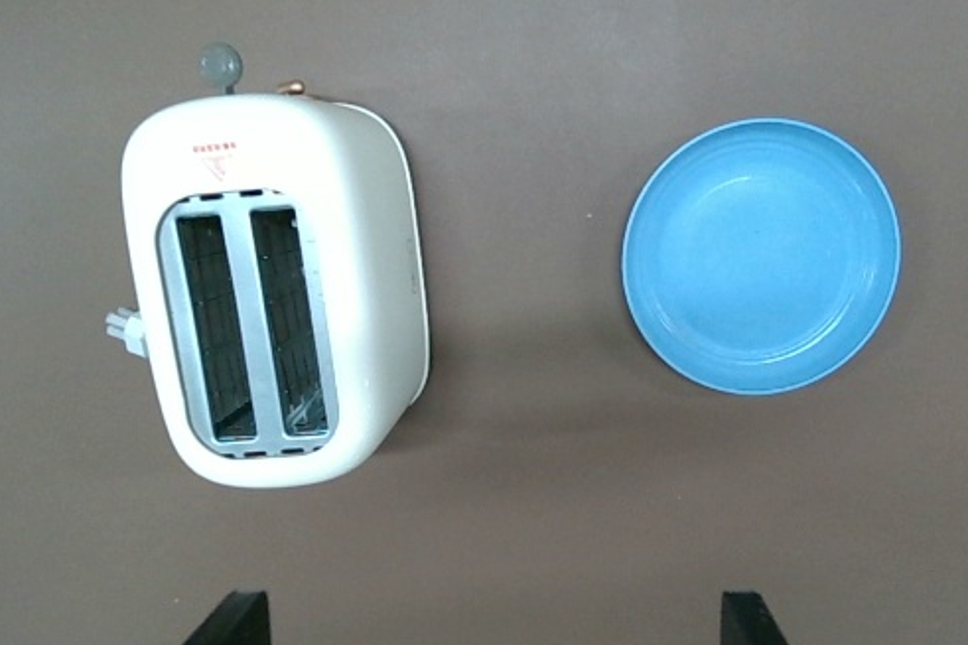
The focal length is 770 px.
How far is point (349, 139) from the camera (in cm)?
43.8
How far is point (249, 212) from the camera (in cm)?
41.1
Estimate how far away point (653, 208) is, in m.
0.549
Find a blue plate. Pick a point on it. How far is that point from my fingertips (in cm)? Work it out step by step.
Where the fingertips would meet: at (498, 607), depth ≈ 16.4 cm
Blue plate: at (761, 241), depth ≈ 55.9 cm
Ahead = object depth - fingertip depth = 55.9 - 16.4 = 39.5 cm
Right of the fingertips ≈ 16.8 cm
Down from the fingertips ≈ -11.8 cm
Total distance = √(ahead² + right² + down²) = √(39.5² + 16.8² + (-11.8)²) = 44.5 cm
